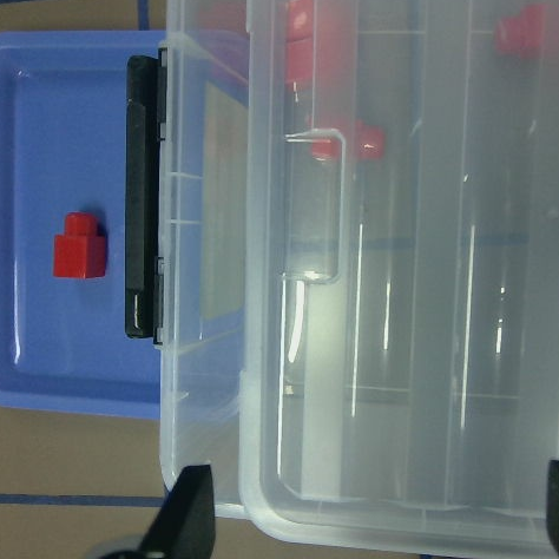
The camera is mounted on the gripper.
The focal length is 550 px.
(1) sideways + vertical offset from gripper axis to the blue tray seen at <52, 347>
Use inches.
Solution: It's 10.7 in left and 1.7 in down in the gripper's frame.
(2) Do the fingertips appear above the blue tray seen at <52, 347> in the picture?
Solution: No.
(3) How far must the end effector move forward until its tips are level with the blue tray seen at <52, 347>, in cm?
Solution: Approx. 33.9 cm.
